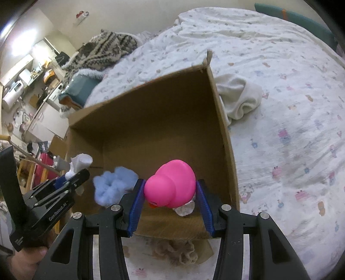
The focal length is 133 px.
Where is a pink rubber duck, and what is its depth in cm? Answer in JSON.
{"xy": [171, 185], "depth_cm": 10.3}
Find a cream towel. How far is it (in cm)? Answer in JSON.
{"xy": [239, 97], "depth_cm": 20.1}
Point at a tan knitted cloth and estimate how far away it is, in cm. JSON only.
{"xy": [177, 252], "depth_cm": 15.0}
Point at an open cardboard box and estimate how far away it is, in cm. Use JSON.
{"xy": [151, 112], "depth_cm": 22.4}
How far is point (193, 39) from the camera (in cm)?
53.9
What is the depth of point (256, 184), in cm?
17.8
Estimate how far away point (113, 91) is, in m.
0.477
